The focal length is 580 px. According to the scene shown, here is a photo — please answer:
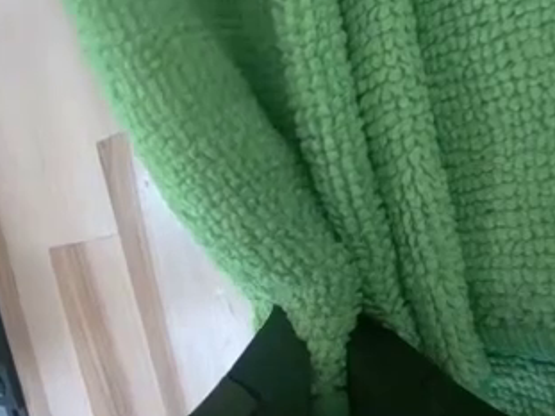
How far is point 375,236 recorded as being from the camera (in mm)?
101

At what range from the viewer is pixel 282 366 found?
76 millimetres

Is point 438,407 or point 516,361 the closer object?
point 438,407

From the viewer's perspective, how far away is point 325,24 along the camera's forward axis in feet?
0.323

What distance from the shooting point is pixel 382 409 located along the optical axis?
6.7 cm

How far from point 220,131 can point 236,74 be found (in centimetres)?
1.3

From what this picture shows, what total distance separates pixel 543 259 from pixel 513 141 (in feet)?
0.062

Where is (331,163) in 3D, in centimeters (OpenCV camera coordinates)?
(0.9, -0.8, 10.0)

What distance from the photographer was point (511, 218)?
0.307 feet

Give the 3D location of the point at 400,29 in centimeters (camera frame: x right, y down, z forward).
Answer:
(2.0, -2.9, 9.7)

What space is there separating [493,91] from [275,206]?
3.9 centimetres

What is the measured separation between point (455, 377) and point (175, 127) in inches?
2.55

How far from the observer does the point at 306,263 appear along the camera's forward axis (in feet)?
0.321

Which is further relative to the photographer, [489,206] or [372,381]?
[489,206]

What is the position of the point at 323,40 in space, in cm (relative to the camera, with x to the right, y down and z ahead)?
(0.8, -2.8, 9.9)

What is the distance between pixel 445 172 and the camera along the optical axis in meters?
0.100

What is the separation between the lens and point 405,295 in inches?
4.06

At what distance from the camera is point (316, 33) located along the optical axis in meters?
0.099

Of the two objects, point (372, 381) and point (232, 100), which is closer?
point (372, 381)

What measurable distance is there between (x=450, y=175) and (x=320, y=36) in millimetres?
32

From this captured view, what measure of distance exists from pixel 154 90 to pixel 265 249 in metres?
0.033
